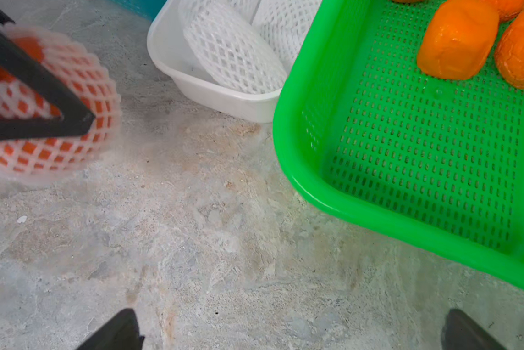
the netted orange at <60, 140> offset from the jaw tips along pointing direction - 4.1 inches.
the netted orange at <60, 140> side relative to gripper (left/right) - Left.
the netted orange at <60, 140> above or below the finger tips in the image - Above.
